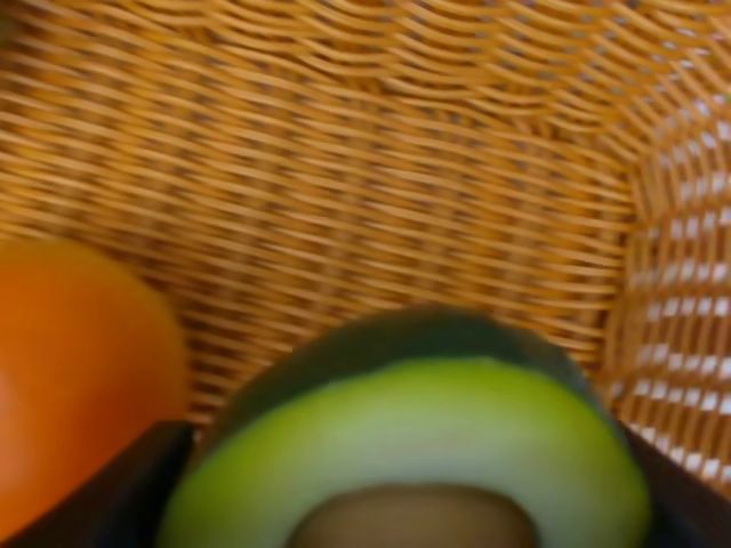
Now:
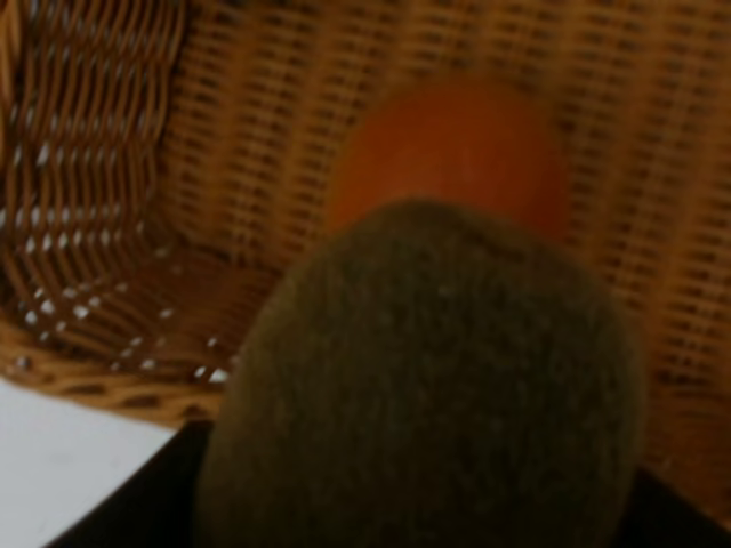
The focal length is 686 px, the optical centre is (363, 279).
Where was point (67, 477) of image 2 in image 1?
out of view
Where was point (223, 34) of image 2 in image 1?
out of view
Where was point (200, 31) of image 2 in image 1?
out of view
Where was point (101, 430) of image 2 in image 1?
out of view
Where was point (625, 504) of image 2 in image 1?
on the gripper
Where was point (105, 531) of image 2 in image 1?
on the gripper
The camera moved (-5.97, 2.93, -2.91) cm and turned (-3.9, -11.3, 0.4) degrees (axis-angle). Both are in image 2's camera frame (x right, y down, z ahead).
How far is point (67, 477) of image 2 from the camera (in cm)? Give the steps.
In image 1: out of view, so can't triangulate
Depth ≈ 24.7 cm
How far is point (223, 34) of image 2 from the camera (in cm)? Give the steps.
In image 1: out of view, so can't triangulate
Depth ≈ 22.8 cm
